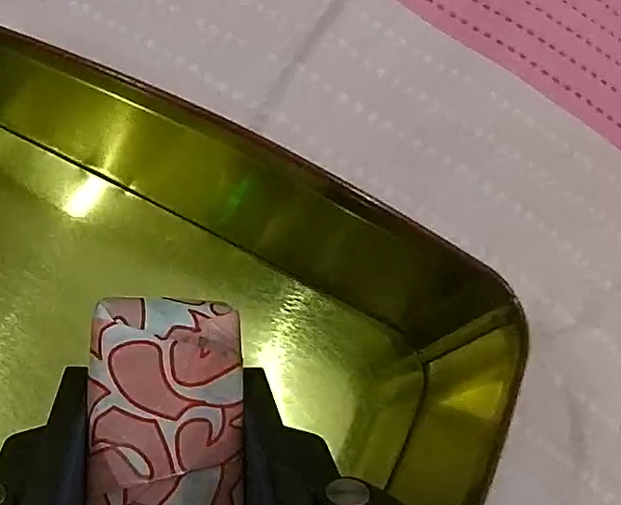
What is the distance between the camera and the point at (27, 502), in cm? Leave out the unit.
7
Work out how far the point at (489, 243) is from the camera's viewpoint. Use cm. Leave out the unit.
17
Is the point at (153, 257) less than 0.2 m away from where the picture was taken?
yes
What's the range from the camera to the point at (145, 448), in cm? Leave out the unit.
9
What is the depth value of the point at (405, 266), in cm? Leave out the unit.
12
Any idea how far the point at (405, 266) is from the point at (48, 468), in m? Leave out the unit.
0.08
